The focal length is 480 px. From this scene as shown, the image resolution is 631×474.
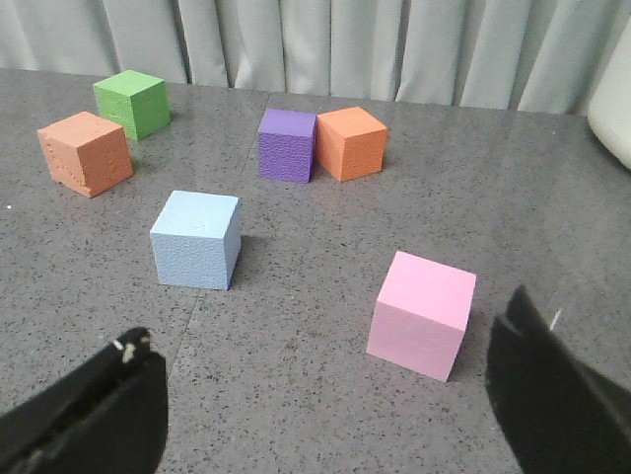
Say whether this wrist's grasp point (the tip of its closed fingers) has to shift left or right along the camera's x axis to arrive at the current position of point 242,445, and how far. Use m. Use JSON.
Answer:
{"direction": "left", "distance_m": 0.048}

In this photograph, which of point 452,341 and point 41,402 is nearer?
point 41,402

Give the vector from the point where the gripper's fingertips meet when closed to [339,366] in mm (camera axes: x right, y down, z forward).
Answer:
(18, 74, 250)

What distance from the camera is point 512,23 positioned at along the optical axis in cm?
67.1

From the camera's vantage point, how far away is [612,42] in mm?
685

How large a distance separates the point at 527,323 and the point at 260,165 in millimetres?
469

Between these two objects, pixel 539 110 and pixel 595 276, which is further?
pixel 539 110

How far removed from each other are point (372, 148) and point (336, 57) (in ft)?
0.753

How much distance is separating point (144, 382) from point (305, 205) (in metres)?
0.426

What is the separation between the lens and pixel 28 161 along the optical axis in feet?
1.852

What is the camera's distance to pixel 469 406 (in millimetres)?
346

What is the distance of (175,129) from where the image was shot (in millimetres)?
644

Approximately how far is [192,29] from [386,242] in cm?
44.9

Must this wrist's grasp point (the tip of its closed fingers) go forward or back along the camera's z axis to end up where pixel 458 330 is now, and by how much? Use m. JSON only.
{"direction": "forward", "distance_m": 0.209}

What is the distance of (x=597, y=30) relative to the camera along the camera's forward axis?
2.219 ft

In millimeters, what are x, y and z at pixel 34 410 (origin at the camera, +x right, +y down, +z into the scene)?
(-45, 30, 79)

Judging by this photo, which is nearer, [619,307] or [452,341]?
[452,341]

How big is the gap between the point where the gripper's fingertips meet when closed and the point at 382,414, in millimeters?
246

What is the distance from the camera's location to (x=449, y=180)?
0.583 meters

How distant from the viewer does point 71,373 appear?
0.092 m

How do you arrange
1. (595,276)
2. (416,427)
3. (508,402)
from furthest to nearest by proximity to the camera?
(595,276) → (416,427) → (508,402)

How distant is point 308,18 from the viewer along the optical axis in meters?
0.693

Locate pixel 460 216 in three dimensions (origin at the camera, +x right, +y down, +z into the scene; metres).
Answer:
(0.160, -0.009, 0.525)

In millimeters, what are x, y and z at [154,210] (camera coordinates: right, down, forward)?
(-164, -15, 505)

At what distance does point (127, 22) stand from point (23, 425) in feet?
2.441

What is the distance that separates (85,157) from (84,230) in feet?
0.246

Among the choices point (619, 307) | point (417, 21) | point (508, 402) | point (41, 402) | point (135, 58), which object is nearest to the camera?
point (41, 402)
